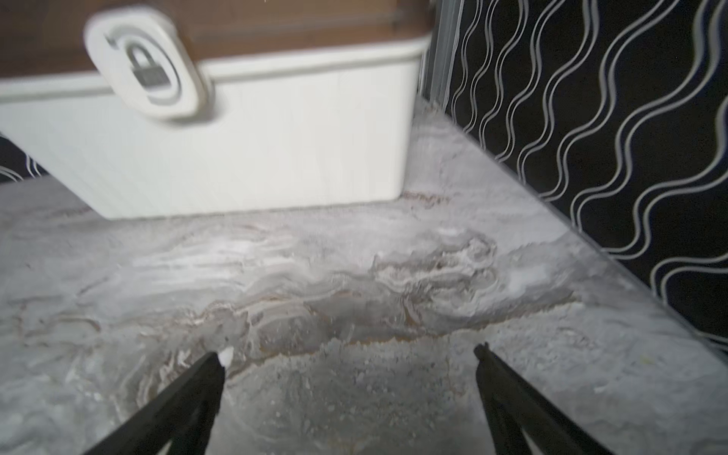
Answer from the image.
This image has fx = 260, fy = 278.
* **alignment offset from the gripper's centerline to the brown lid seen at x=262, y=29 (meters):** left by 0.052, then up by 0.114
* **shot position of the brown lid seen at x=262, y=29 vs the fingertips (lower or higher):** higher
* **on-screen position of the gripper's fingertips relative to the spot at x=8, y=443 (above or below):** above
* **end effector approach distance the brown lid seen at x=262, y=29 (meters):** 0.108
